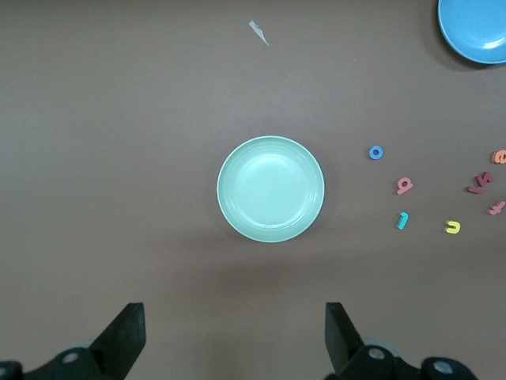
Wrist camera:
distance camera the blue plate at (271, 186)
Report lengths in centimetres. Around 58.2 centimetres.
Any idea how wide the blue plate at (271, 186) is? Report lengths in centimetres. 19.6 centimetres, roughly.
